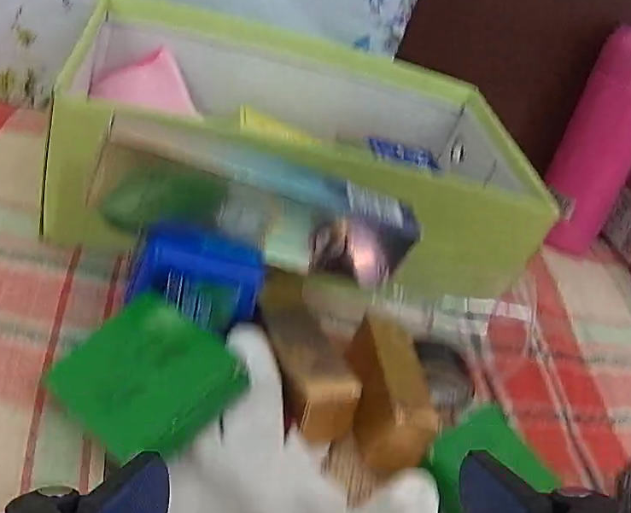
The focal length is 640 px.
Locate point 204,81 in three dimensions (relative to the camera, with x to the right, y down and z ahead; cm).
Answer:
(-7.5, -12.0, 42.0)

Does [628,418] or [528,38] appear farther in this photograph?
[528,38]

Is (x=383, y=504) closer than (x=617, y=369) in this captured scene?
Yes

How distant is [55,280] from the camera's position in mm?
291

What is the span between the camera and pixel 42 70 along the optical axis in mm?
418

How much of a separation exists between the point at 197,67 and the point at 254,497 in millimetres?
299

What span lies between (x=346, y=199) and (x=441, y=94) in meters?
0.22

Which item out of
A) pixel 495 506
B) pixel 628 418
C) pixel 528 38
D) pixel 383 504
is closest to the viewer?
pixel 495 506

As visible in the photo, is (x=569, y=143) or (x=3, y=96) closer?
(x=3, y=96)

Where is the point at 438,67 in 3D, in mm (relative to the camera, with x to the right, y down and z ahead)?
(93, -144, 461)

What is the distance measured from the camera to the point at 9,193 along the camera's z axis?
327 mm

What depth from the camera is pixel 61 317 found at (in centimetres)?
27.5

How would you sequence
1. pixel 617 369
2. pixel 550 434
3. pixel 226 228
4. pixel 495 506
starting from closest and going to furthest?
pixel 495 506 → pixel 226 228 → pixel 550 434 → pixel 617 369

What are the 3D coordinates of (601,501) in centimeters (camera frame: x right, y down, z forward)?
(4.8, 4.0, 9.2)

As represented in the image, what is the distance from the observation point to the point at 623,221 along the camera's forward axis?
0.53 metres

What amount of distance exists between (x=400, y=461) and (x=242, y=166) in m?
0.14

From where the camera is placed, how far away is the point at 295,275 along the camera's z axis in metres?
0.31

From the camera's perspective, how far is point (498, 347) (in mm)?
375

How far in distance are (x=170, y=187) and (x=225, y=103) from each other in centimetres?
20.0

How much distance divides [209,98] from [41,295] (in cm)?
20.3

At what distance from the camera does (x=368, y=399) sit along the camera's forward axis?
0.27 metres

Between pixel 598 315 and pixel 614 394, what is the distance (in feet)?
0.26

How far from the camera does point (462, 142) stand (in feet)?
1.49
